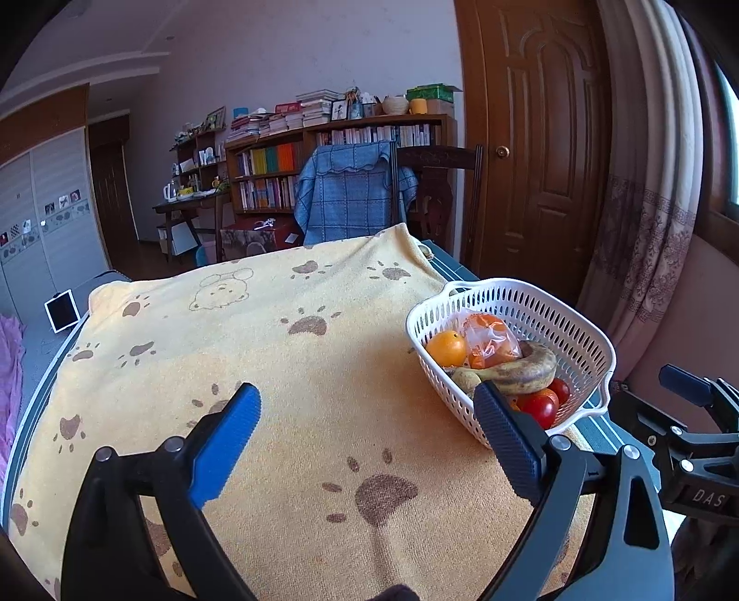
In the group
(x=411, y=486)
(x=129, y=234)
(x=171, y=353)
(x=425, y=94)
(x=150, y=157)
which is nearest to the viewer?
(x=411, y=486)

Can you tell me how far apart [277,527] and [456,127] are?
1.601 metres

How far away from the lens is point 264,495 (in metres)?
0.167

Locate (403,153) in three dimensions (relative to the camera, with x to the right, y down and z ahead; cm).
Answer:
(15.8, -65.7, 110.3)

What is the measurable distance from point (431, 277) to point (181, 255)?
3.217 meters

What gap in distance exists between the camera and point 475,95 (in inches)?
42.86

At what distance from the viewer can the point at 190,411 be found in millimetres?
224

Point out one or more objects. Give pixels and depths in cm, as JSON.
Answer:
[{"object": "orange", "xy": [446, 348], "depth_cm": 22.4}, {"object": "yellow towel", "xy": [259, 351], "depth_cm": 29.4}]

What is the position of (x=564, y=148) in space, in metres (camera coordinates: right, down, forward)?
(0.991, -0.787, 1.009)

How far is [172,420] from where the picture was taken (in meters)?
0.212

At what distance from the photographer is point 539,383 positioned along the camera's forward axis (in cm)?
17.8

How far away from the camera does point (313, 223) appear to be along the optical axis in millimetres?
1422

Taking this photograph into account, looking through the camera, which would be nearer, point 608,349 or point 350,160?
point 608,349

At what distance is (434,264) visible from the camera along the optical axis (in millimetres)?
497

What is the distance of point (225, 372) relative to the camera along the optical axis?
269 mm

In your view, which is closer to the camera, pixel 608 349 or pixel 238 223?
pixel 608 349

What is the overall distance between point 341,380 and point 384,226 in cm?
111.0

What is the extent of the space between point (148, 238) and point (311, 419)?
5.063 meters
